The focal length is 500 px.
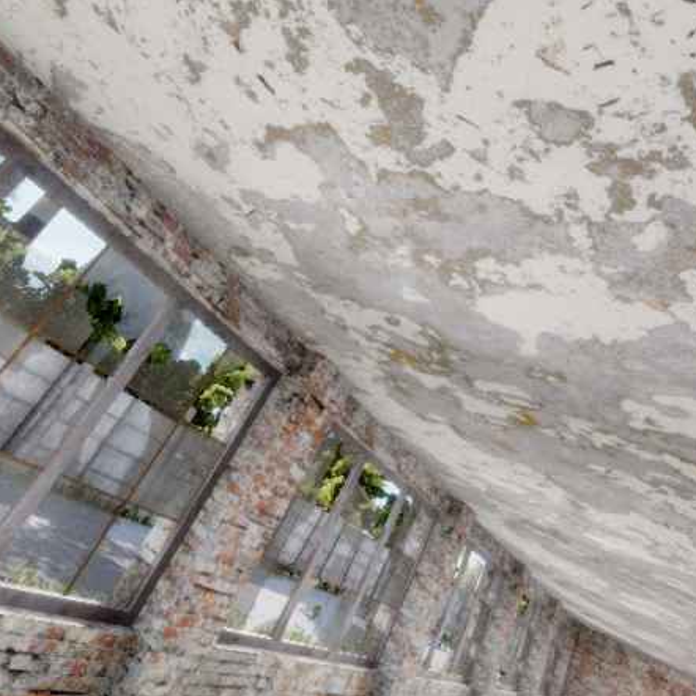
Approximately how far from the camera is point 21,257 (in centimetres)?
2077

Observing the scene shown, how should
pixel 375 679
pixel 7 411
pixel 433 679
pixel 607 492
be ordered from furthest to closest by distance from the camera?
pixel 7 411 > pixel 433 679 > pixel 375 679 > pixel 607 492

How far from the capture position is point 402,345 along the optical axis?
11.4 feet

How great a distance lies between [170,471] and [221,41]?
22.2 metres

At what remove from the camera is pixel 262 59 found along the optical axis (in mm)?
1704

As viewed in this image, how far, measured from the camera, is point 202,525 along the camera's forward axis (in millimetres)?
4250

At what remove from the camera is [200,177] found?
2.72 m

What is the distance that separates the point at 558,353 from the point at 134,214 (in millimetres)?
2671

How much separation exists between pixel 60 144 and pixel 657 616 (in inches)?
408

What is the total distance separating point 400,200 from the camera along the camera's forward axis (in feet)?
6.69

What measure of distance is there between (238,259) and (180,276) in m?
0.42

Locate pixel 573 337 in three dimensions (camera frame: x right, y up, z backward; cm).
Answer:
(106, 6, -233)

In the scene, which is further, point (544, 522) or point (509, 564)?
point (509, 564)

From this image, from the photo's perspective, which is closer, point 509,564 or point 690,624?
point 690,624

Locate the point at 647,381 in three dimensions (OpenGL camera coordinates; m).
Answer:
(1.42, -0.15, -2.35)

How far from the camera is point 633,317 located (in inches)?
77.9

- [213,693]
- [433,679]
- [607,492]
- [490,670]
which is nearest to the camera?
[607,492]

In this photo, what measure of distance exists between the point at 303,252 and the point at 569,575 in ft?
29.4

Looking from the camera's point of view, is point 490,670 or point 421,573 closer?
point 421,573

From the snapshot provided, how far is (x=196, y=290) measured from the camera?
3.68m

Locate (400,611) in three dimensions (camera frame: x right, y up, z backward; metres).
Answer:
(0.77, -3.71, -7.59)

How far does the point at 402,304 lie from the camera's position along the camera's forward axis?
2906 mm

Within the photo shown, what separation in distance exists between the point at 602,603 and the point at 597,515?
7328 mm
